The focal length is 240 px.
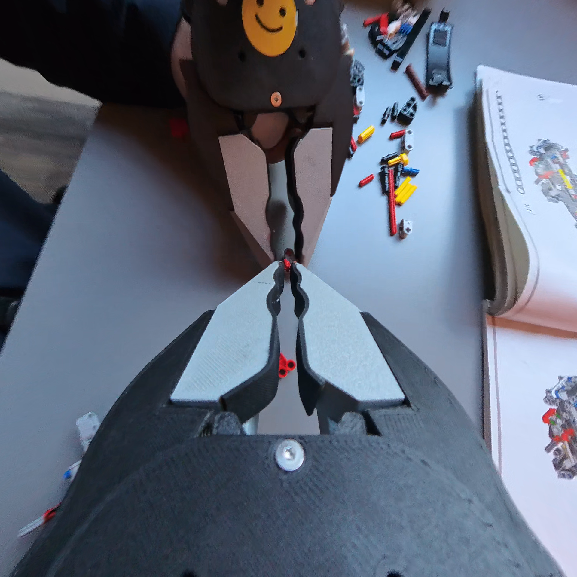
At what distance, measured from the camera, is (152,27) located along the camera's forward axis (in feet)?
0.563

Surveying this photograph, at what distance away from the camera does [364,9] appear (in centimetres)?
26.9

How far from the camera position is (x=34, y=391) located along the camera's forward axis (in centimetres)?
17.3

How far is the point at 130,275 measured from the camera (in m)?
0.195

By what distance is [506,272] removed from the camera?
190 mm

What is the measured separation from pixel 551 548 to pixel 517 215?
237 mm

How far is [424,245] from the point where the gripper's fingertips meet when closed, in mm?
137

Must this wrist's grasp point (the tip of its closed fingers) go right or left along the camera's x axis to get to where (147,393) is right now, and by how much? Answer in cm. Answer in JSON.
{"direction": "left", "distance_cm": 3.8}

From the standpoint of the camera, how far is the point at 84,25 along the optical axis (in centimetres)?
17.4

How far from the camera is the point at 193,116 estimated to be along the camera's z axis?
0.126m

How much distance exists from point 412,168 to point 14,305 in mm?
349

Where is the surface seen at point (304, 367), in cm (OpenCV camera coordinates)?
(0.5, 2.4, 7.3)

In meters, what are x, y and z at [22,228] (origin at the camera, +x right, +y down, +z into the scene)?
(-0.215, -0.048, 0.196)

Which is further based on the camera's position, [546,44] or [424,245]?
[546,44]

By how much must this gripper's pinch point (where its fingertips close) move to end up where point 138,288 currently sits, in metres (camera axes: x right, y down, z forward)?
(-0.119, 0.014, 0.040)

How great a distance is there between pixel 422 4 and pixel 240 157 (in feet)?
1.102

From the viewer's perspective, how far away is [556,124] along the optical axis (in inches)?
9.46

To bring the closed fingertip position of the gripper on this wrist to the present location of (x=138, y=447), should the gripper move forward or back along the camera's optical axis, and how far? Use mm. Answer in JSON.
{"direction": "back", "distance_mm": 99}

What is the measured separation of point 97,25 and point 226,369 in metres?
0.264

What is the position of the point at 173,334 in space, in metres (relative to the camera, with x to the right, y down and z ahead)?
(-0.089, 0.036, 0.187)

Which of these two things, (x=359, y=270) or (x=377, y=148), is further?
(x=377, y=148)

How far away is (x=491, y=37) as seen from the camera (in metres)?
0.271

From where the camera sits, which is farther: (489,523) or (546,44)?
(546,44)

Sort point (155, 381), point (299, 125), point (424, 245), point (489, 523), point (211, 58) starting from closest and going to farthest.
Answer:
point (489, 523) < point (155, 381) < point (211, 58) < point (299, 125) < point (424, 245)

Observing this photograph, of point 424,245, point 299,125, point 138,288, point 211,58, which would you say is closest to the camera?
point 211,58

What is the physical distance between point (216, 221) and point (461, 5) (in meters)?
0.380

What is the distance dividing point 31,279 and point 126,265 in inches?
2.78
